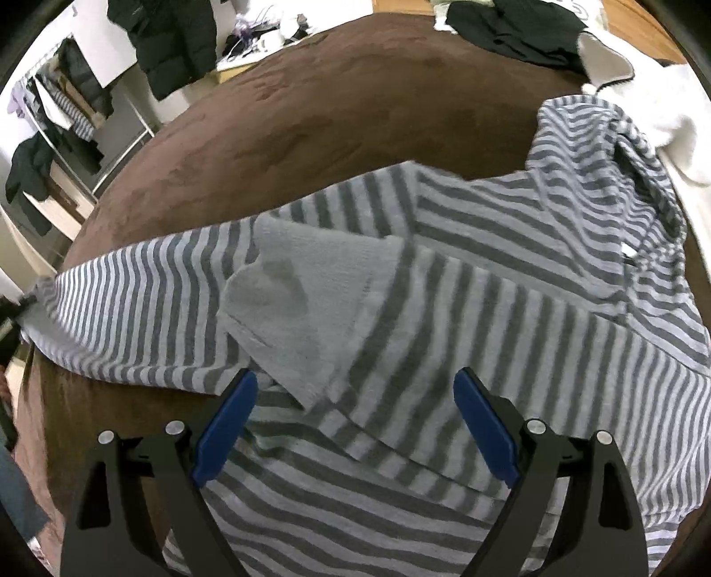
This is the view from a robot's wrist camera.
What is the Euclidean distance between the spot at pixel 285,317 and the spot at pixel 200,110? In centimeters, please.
42.8
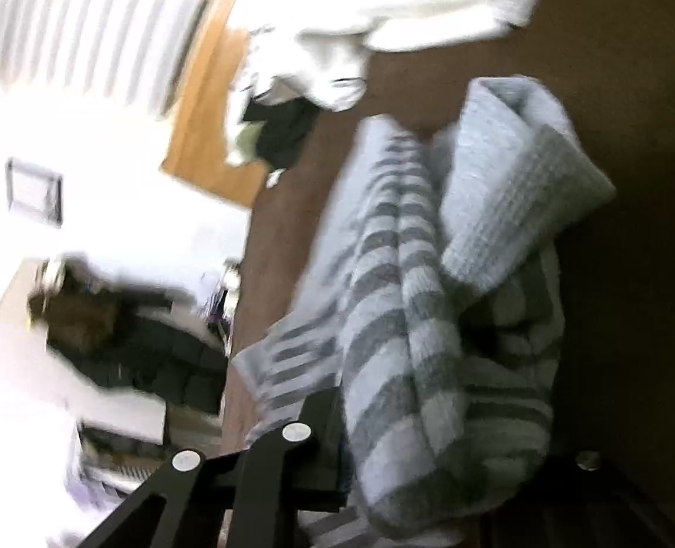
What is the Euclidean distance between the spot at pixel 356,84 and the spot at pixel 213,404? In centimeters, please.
161.1
